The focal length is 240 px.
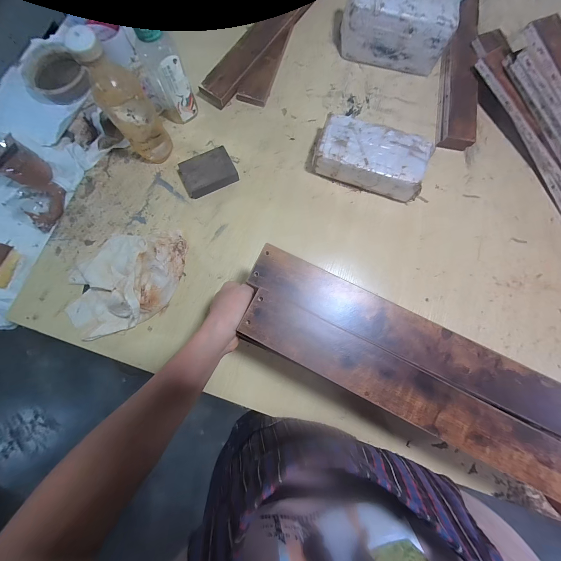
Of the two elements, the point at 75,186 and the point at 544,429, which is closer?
the point at 544,429

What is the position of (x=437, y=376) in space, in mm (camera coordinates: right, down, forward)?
(194, 119, 302)

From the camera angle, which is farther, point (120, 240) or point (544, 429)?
point (120, 240)

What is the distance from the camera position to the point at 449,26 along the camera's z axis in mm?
473

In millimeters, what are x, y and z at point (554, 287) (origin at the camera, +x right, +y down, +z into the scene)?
(544, 14, 485)

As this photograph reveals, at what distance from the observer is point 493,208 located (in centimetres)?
51.3

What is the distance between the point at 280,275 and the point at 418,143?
1.244 ft

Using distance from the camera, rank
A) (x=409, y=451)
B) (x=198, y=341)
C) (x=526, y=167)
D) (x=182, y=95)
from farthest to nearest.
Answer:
(x=526, y=167), (x=182, y=95), (x=409, y=451), (x=198, y=341)

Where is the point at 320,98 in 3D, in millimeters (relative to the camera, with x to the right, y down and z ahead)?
(89, -406, 545)

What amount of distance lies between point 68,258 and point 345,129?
1.877 feet

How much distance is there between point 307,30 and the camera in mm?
584

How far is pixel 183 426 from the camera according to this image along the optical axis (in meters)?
1.217

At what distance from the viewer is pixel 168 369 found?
0.262 metres

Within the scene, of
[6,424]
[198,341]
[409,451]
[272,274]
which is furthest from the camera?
[6,424]

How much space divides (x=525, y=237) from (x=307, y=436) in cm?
57.4

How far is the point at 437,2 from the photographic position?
472 mm

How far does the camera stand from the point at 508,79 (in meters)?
0.492

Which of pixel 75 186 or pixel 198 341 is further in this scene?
pixel 75 186

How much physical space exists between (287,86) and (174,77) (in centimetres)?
24.7

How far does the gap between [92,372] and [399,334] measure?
1.405 meters

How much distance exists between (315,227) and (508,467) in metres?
0.427

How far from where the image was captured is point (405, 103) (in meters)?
0.549

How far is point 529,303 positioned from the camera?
1.565 ft
